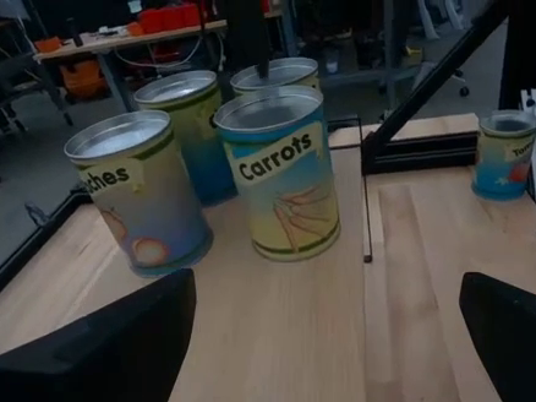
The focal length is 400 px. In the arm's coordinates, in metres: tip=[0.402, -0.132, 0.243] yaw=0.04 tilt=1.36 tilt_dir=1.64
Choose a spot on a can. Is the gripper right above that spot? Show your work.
Can: at (269, 123)
Where the gripper would land: below the image
Error right in the image ≈ -0.030 m
Error up in the image ≈ 0.149 m
Image right, in the arm's axes = (cos(yaw), sin(yaw)) = (cos(0.04), sin(0.04)) = (0.999, 0.040)
Image up, in the arm's axes = (-sin(yaw), cos(yaw)) = (-0.040, 0.999)
Move = error right × image right + error up × image up = -0.030 × (0.999, 0.040) + 0.149 × (-0.040, 0.999) = (-0.036, 0.148) m
New position = tip + move = (0.402, -0.132) + (-0.036, 0.148) = (0.366, 0.016) m
Distance to move = √((-0.036)² + 0.148²) = 0.152 m
Lined up (within 0.02 m)? 0.152 ≥ 0.02, so no
